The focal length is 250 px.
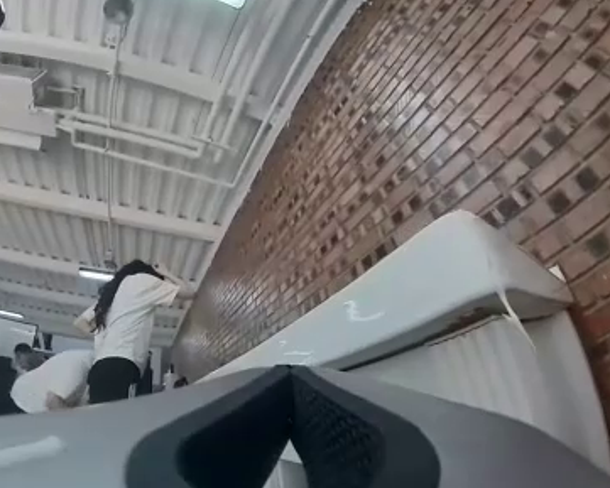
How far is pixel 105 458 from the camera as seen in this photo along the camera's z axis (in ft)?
0.126

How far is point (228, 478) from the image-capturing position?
62 millimetres

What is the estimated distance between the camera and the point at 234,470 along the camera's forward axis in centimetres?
6.5

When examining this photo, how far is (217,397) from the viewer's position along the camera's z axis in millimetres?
72
